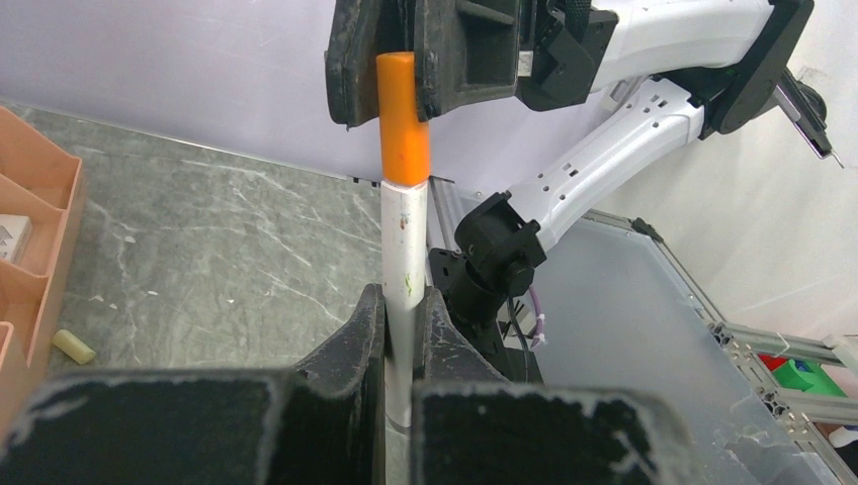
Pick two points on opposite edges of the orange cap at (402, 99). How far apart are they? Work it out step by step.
True size ≈ 3.0 cm
Opposite edges: (400, 53), (407, 185)
Size in the image = sqrt((407 - 400)^2 + (185 - 53)^2) = 132 px
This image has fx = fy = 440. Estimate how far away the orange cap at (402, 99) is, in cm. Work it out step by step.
Distance = focal length * true size / size in the image = 440 * 3.0 / 132 = 10.0 cm
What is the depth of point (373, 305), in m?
0.12
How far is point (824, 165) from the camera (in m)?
1.16
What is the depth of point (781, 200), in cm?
122.2
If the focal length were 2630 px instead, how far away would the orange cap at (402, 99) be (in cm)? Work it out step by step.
Distance = focal length * true size / size in the image = 2630 * 3.0 / 132 = 59.8 cm
